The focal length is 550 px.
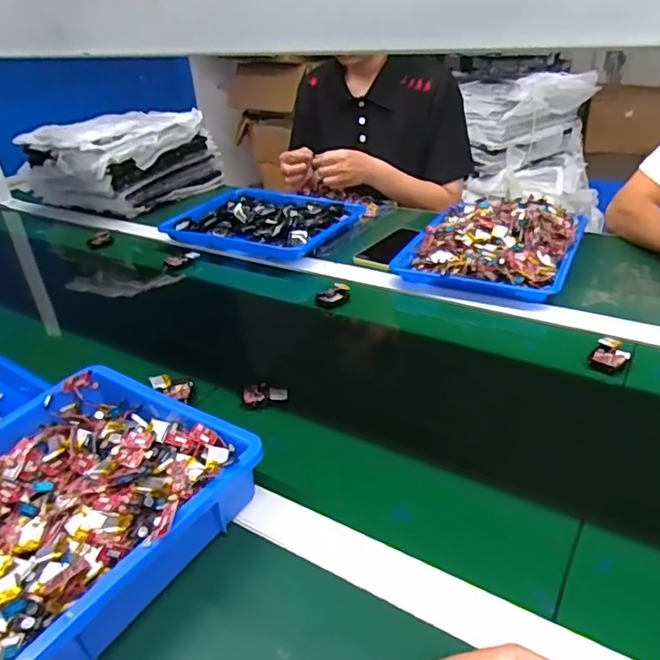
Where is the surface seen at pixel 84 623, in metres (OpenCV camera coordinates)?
(-0.156, 0.187, 0.361)

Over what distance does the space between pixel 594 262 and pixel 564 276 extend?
0.110 m

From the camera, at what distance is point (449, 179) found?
3.804ft

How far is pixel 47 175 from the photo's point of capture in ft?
3.711

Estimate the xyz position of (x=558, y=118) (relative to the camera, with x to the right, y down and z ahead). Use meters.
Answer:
(0.627, -0.582, 1.493)

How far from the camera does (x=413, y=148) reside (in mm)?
1125

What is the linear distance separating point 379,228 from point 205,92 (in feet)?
5.176

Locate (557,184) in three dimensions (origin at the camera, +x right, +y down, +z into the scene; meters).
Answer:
(0.602, -0.385, 1.440)

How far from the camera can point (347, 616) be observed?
15.71 inches

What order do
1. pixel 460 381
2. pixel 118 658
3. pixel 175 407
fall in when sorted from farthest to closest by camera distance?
pixel 460 381 > pixel 175 407 > pixel 118 658

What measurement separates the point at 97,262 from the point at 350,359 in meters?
0.597

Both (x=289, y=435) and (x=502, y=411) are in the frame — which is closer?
(x=289, y=435)

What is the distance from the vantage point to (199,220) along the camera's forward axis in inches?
39.06

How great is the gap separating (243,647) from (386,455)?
10.20 inches

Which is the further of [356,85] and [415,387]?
[415,387]

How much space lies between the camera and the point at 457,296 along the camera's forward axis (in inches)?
30.49

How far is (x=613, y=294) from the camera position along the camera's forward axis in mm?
736

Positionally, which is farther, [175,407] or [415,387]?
[415,387]

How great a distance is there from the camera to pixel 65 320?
1.574 meters

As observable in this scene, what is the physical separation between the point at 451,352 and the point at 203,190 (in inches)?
27.05

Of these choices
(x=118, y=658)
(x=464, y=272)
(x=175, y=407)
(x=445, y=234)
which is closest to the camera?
(x=118, y=658)

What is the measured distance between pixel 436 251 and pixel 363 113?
18.25 inches

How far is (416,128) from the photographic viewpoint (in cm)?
110.7
